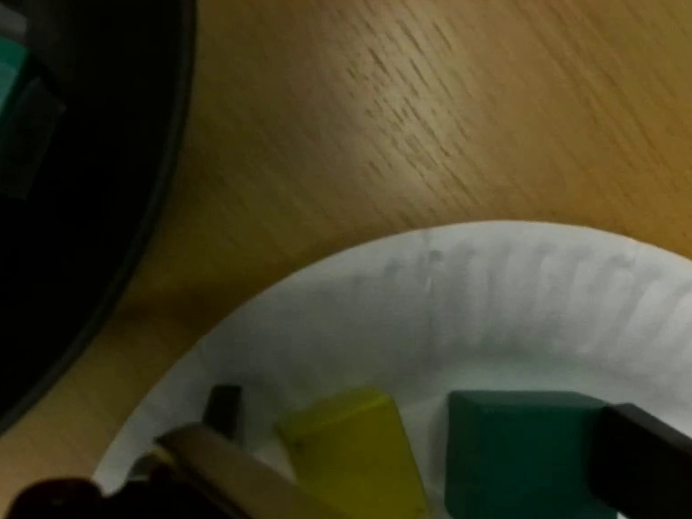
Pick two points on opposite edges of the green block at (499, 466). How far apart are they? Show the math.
Real size: about 3.3 cm
Endpoints: (447, 466), (586, 466)
Size in the image = 586 - 447 = 139 px
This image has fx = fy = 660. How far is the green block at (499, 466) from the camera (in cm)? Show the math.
Distance from the camera = focal length * real size / size in the image = 660 * 3.3 / 139 = 15.7 cm
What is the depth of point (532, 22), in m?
0.174
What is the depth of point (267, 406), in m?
0.167
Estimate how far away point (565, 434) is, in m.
0.154
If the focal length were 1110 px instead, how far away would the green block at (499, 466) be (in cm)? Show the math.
Distance from the camera = focal length * real size / size in the image = 1110 * 3.3 / 139 = 26.4 cm
